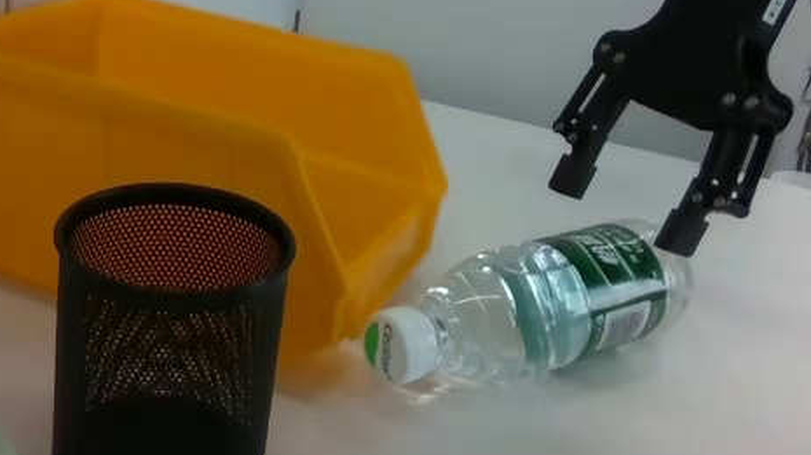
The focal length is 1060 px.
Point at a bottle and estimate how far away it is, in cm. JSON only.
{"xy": [534, 305], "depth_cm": 46.6}
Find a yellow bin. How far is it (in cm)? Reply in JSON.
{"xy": [84, 93], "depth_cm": 44.9}
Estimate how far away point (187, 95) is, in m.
0.58
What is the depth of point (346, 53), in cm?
53.4
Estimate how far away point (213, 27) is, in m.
0.56
